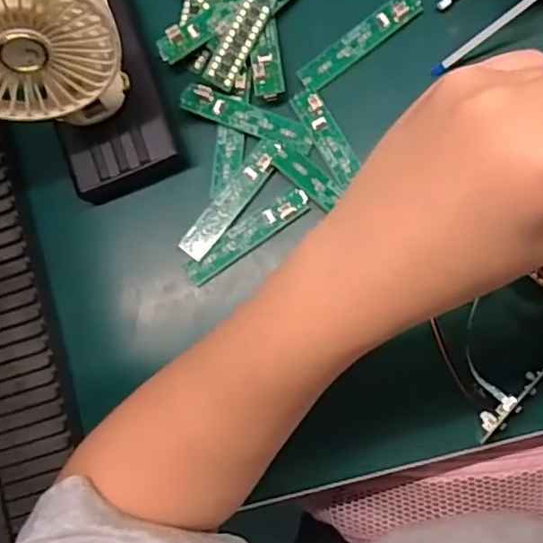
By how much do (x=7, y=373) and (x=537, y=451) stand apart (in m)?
0.321

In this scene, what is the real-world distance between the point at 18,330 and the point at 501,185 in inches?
12.15

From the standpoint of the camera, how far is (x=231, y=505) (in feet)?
0.984

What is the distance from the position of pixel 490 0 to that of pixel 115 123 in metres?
0.233

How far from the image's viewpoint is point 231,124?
15.29 inches

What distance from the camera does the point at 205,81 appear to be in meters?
0.385

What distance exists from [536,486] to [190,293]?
244 mm

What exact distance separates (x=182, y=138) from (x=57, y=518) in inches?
9.16

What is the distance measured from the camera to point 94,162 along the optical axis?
385 mm

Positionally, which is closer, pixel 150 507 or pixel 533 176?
pixel 533 176

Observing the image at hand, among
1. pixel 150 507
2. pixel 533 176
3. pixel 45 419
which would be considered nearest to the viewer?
pixel 533 176

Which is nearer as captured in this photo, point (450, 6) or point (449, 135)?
point (449, 135)

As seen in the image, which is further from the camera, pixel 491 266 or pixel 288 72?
pixel 288 72

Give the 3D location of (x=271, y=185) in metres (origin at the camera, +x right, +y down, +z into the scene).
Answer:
(0.000, -0.051, 0.377)

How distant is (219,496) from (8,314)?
0.179m

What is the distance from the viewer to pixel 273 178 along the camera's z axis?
0.377 m

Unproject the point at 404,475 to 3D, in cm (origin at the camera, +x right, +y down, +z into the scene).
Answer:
(8.6, 13.2, 39.2)

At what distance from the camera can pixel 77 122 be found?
1.228ft

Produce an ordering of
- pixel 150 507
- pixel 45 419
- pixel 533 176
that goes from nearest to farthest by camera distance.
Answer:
pixel 533 176, pixel 150 507, pixel 45 419

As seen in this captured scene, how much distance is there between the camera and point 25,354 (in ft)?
1.235

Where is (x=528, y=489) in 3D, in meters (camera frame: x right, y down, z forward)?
(0.160, 0.136, 0.371)

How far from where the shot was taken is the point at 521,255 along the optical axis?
171 mm

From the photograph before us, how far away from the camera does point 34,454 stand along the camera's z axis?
0.366 meters
